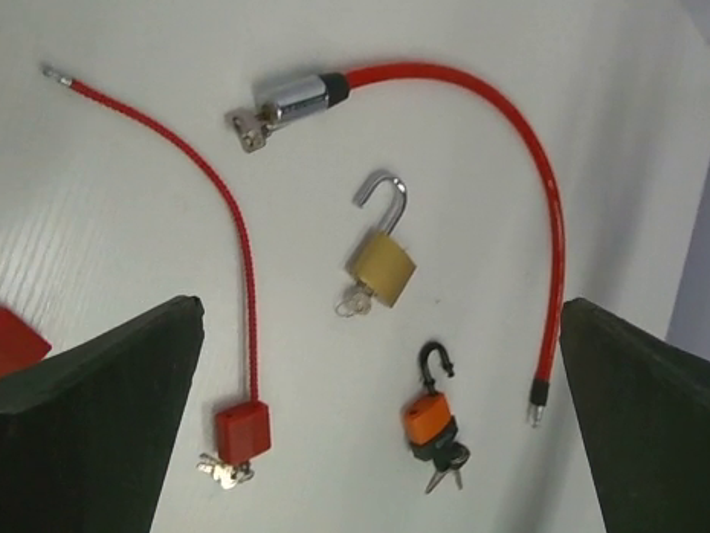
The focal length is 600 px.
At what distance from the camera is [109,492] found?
107 mm

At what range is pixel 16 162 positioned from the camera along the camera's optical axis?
0.304 meters

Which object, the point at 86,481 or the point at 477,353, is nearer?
the point at 86,481

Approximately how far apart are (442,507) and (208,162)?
38.6cm

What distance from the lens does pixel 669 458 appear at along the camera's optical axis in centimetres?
9.2

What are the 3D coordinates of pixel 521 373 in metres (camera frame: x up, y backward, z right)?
(-0.109, -0.603, 0.171)

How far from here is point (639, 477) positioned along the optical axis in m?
0.104

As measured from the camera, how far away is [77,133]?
1.046ft

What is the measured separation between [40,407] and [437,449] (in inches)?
18.02

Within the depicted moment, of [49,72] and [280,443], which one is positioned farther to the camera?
[280,443]

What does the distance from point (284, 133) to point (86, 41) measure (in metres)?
0.128

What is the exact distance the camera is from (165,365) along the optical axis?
0.433 ft

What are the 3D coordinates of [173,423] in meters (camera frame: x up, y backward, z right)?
(-0.035, -0.138, -0.041)

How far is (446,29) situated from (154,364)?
0.418m

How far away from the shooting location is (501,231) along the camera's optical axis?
21.64 inches

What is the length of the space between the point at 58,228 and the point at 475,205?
1.094 ft

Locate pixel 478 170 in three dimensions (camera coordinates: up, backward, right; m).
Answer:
(0.085, -0.517, 0.110)

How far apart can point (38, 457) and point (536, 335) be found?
57.6 cm

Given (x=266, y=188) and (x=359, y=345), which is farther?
(x=359, y=345)

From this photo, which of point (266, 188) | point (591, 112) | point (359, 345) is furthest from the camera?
point (591, 112)

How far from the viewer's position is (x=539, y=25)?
1.772 feet

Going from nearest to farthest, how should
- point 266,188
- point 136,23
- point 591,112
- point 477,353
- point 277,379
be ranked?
point 136,23 < point 266,188 < point 277,379 < point 477,353 < point 591,112

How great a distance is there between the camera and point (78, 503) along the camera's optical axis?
0.097 m
